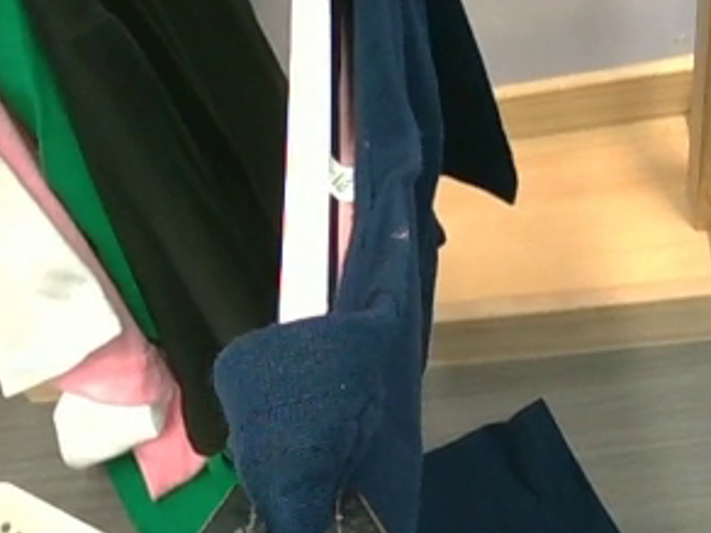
Along the optical axis, pixel x=580, y=137 is offset behind pixel x=295, y=261 by 26.6 in.
Measured in 3D, the distance from pixel x=580, y=137 to pixel x=483, y=329 is 9.0 in.
Out of pixel x=639, y=200 and pixel x=339, y=98, the one further from the camera is pixel x=639, y=200.
Comparing how far pixel x=483, y=329 and pixel x=230, y=405 are from the camera, the farther is pixel x=483, y=329.
The picture puts pixel x=28, y=412 at a depth of 30.6 in.
Pixel x=339, y=98 and pixel x=639, y=200 sit about 24.8 in from each other.
